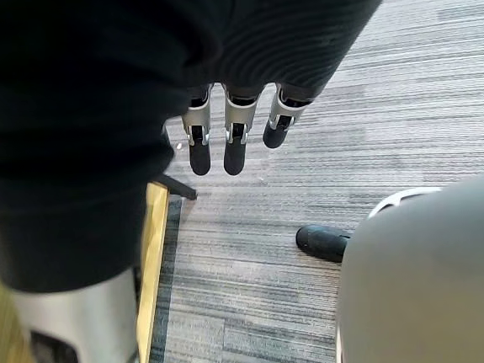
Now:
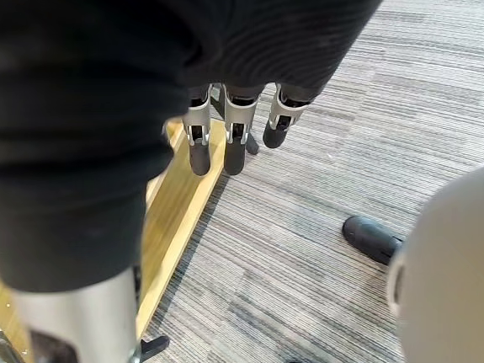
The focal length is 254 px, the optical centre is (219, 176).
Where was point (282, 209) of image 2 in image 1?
[238, 243]
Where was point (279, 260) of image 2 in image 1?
[252, 296]
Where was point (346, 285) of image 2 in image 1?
[321, 296]
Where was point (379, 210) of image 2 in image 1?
[320, 213]
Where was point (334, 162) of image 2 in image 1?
[267, 183]
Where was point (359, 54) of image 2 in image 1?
hidden
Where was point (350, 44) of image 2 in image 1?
on the gripper
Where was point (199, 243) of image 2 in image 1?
[170, 309]
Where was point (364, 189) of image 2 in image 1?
[301, 199]
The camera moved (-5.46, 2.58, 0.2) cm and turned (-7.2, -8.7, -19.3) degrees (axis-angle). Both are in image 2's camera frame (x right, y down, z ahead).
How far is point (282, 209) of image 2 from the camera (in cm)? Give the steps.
In image 1: (238, 243)
Lens distortion: small
With the camera's turn undone = (238, 243) rotated by (7.2, 8.7, 19.3) degrees = (258, 220)
Parallax in x = 258 − 282 = -24 px
Pixels from centre = 258 − 219 = 39 px
Depth = (focal length × move right − pixels from centre × move ahead) / parallax = (254 × (-5.46) − 39 × 0.2) / (-24) = (-1386.84 − 7.8) / (-24) = -1394.64 / (-24) = 58.1 cm
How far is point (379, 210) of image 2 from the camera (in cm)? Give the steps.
In image 1: (320, 213)
Lens distortion: small
With the camera's turn undone = (320, 213) rotated by (7.2, 8.7, 19.3) degrees = (351, 222)
Parallax in x = 351 − 379 = -28 px
Pixels from centre = 351 − 219 = 132 px
Depth = (focal length × move right − pixels from centre × move ahead) / parallax = (254 × (-5.46) − 132 × 0.2) / (-28) = (-1386.84 − 26.4) / (-28) = -1413.24 / (-28) = 50.5 cm
